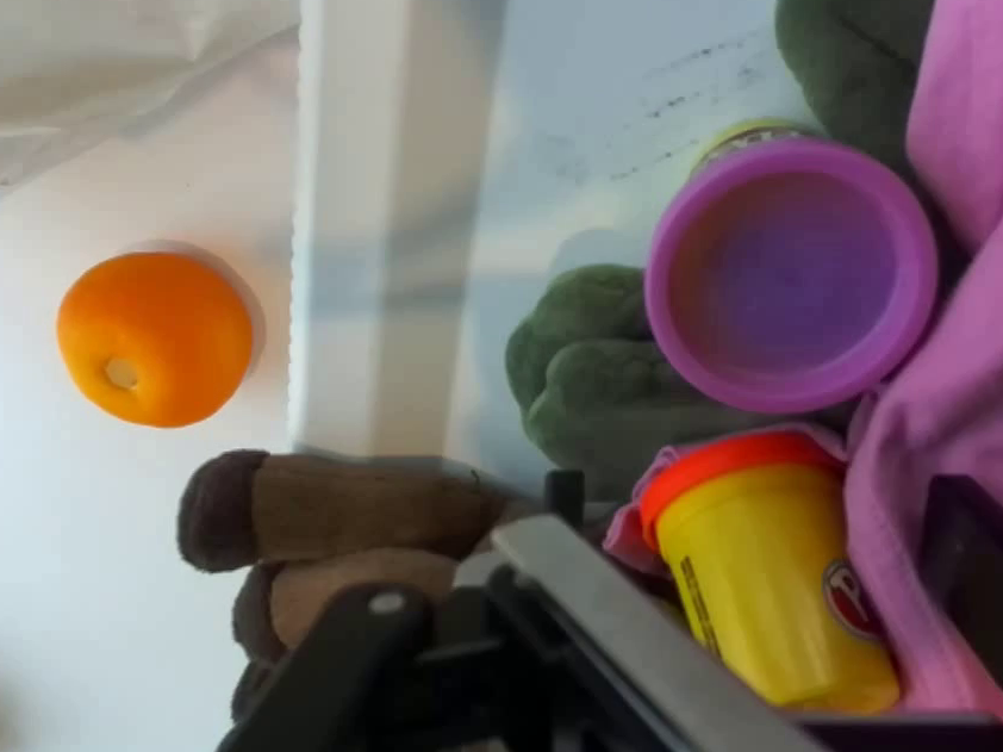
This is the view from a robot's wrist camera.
Tell me the distance from the viewpoint to the orange. Measure in metres. 0.357
Does the purple-lidded tub fit in 0.02 meters of space side to side? No.
How far are the orange at pixel (153, 340) and the orange-red lid at pixel (731, 461) from each other? Measure in metres. 0.276
please estimate depth for the orange-red lid
Measure in metres. 0.181
